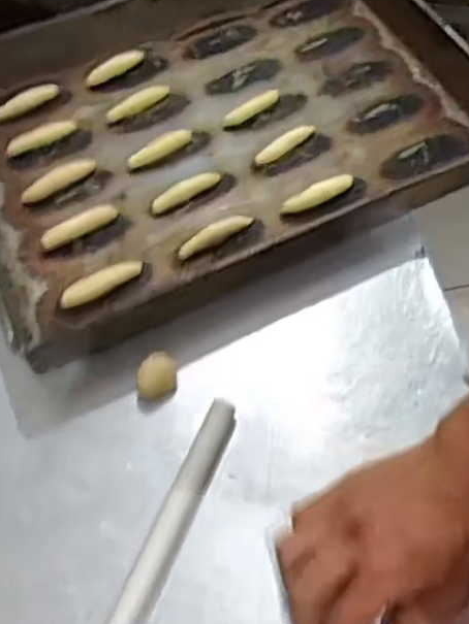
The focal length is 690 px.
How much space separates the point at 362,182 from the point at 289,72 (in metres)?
0.165

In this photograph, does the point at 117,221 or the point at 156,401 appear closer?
the point at 156,401

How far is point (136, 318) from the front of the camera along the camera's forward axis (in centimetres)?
60.0

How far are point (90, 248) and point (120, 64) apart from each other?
22.8 cm

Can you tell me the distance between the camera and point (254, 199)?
2.158 ft

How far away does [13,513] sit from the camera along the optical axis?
55.2 cm

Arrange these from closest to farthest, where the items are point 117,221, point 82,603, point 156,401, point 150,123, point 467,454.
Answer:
point 467,454
point 82,603
point 156,401
point 117,221
point 150,123

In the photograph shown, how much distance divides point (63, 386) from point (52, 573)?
0.137 metres

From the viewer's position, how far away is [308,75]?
731mm

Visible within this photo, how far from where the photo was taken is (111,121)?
2.316ft

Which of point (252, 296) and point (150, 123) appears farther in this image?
point (150, 123)

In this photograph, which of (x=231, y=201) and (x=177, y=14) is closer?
(x=231, y=201)

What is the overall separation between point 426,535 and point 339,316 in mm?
203

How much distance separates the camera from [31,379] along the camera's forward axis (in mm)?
593

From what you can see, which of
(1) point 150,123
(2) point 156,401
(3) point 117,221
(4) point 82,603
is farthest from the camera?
(1) point 150,123

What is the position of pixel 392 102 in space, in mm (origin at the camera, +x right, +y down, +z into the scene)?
(166, -220, 704)

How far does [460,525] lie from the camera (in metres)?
0.448

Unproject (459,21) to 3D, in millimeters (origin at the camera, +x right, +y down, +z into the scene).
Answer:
(412, -532, 1205)

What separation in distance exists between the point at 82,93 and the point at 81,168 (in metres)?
0.115

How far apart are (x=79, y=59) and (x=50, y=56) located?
0.109 feet

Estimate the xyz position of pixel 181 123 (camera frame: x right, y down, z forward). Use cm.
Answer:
(-5.6, -19.8, 70.9)

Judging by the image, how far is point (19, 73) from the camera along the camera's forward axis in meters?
0.785

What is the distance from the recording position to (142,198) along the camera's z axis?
664 millimetres
